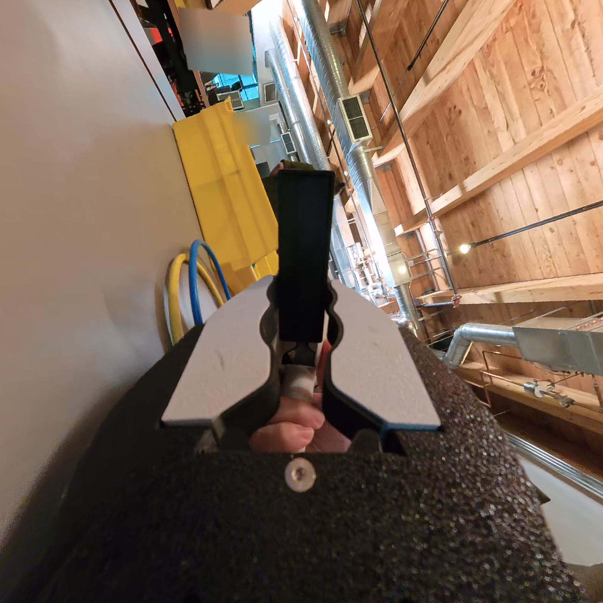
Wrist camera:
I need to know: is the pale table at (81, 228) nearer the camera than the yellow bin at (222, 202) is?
yes

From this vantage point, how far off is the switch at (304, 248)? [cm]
About 11.6 centimetres.

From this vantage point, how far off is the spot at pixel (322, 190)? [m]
Looks like 0.107 metres.

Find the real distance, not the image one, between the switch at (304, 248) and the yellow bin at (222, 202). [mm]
296 millimetres

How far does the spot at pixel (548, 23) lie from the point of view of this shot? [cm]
Somewhere near 195.5 centimetres.

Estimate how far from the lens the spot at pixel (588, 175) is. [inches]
It's about 79.9 inches away.

